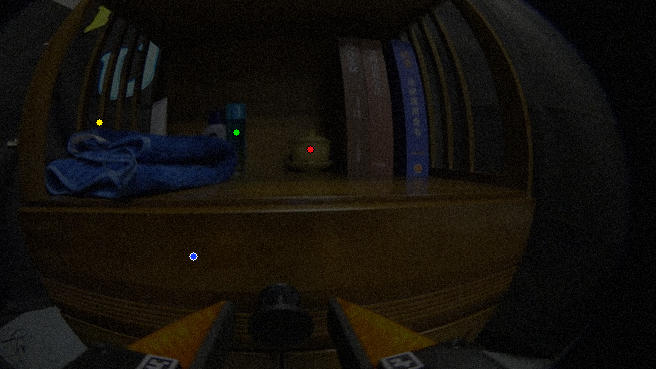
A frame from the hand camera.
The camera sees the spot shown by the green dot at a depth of 0.383 m.
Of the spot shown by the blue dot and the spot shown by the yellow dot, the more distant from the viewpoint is the spot shown by the yellow dot.
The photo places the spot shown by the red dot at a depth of 0.402 m.
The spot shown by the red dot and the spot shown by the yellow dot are 0.346 m apart.
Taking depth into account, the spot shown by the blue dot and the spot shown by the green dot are 0.298 m apart.
